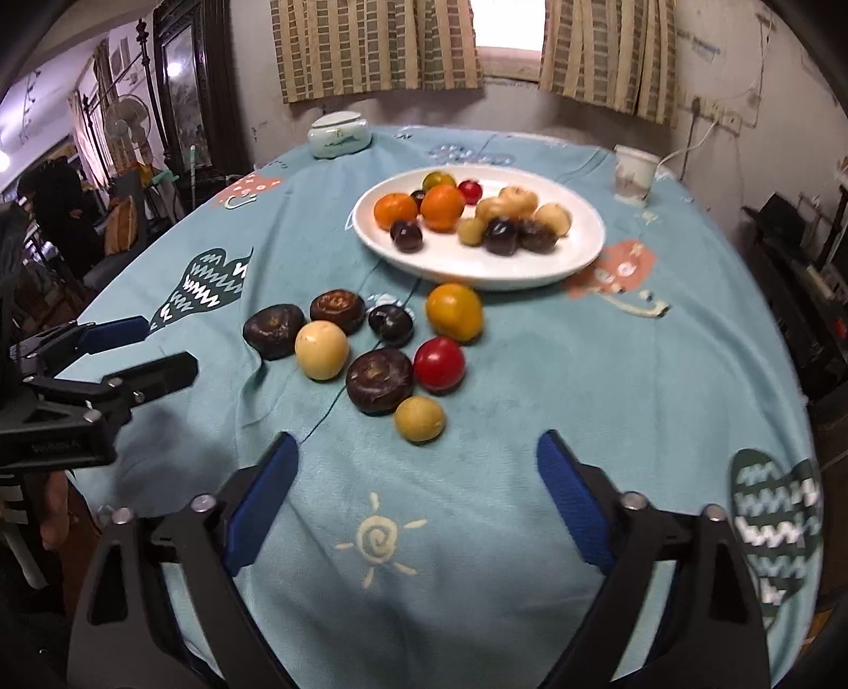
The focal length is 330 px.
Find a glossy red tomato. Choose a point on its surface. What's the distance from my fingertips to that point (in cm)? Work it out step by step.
Where the fingertips would meet: at (422, 436), depth ~ 12.9 cm
Glossy red tomato: at (440, 360), depth ~ 18.8 cm
Ahead = object depth - fingertip depth = 18.8 - 12.9 = 5.9 cm
Right of the fingertips ~ 1.1 cm
Down from the fingertips ~ -2.9 cm
Distance = sqrt(ahead**2 + right**2 + down**2) = sqrt(5.9**2 + 1.1**2 + (-2.9)**2) = 6.7 cm
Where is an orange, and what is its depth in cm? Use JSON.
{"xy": [443, 206], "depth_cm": 29.2}
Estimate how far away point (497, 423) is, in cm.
18.3
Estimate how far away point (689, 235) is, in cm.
29.7
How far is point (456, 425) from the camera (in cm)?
18.5
